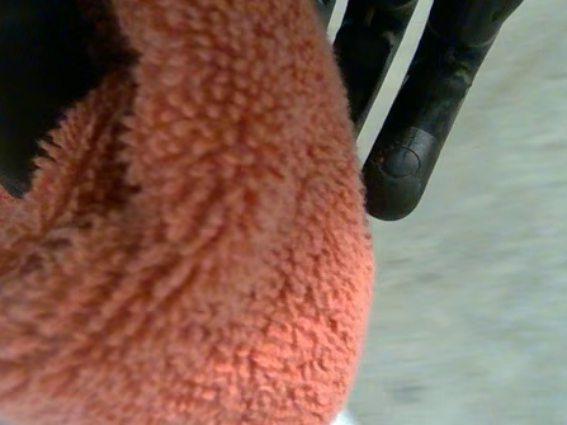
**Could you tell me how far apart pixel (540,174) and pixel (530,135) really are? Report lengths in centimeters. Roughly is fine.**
4cm.

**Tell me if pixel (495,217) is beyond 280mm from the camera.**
Yes.

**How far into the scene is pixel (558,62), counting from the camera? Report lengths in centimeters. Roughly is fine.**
56cm.

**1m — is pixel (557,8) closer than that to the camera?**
Yes.

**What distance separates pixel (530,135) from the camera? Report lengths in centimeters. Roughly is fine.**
55cm.

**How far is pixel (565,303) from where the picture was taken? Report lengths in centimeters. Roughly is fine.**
51cm.

